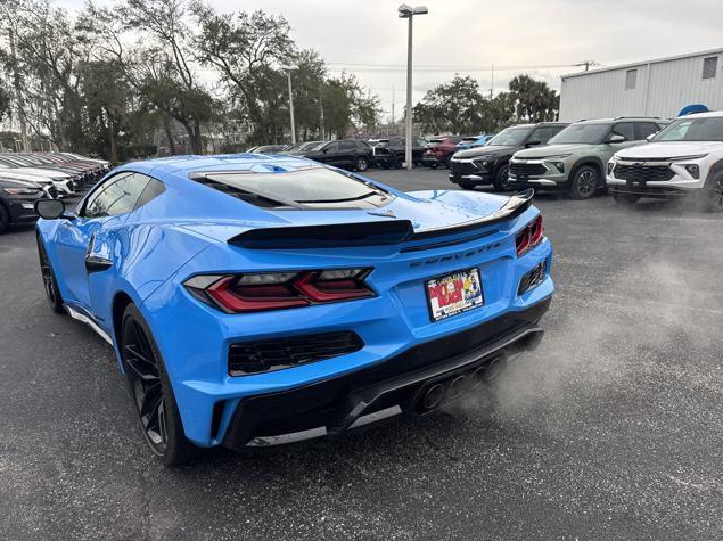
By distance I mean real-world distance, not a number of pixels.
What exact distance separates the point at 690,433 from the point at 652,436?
0.19 meters

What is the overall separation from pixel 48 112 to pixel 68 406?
151 ft

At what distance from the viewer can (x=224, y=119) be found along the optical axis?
39.5 metres

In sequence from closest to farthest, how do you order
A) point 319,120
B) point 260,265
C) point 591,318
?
point 260,265
point 591,318
point 319,120

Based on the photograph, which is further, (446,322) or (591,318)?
(591,318)

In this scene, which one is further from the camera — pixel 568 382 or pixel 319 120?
pixel 319 120

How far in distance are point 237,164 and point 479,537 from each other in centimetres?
236

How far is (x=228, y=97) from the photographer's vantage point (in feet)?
127

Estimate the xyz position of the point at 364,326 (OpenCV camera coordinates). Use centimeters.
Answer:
(1, 21, 196)

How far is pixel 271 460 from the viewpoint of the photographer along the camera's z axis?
2489mm

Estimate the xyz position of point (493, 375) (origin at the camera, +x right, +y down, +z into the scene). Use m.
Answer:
(0.62, 0.49, 2.48)

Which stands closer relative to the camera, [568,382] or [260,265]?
[260,265]

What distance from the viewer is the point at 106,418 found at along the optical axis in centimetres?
291

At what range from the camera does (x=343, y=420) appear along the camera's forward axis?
2006 millimetres

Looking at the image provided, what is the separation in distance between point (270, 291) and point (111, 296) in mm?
1182

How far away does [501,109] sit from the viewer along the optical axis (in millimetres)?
60139

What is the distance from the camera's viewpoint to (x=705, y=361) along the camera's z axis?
131 inches

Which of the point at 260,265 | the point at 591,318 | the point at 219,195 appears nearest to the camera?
the point at 260,265

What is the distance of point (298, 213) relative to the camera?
237cm

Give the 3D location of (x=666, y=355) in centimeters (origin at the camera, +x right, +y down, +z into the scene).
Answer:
(198, 55, 344)

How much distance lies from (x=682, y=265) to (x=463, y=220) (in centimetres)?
445

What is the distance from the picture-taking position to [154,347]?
216cm

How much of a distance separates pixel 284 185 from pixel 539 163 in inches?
361
